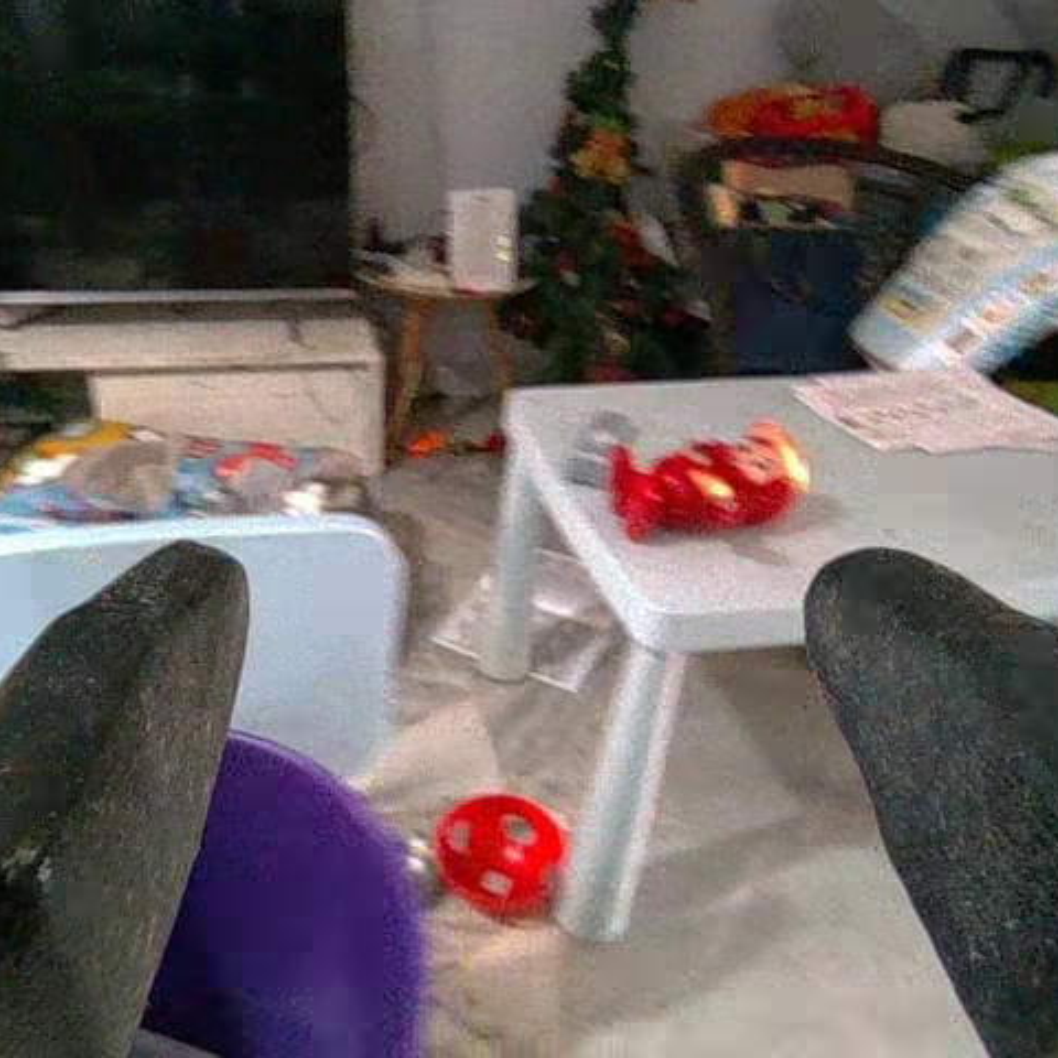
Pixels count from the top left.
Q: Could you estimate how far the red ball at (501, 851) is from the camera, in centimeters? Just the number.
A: 106.5
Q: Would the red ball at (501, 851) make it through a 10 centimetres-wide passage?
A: No
